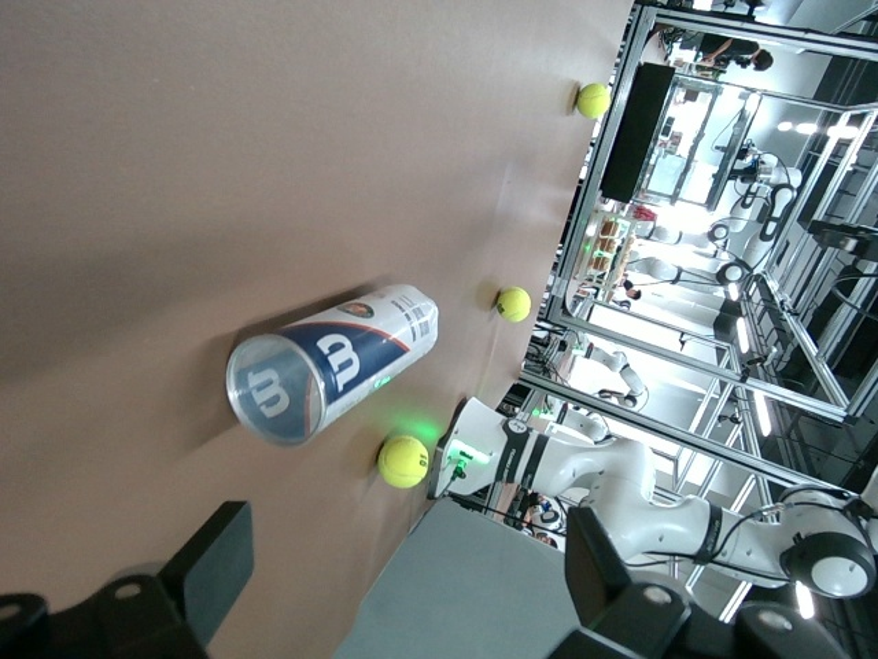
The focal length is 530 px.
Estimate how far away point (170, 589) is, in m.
0.116
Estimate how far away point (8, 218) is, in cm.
20.0
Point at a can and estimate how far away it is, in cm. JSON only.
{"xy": [294, 378], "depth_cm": 34.6}
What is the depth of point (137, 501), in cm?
31.3
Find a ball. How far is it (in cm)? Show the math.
Position in the image: (404, 459)
Endpoints: (402, 435), (402, 488)
Apparent size = 488 − 435 = 53 px
True size ≈ 6.6 cm
Depth = focal length × true size ÷ apparent size = 530 × 6.6 ÷ 53 = 66.0 cm
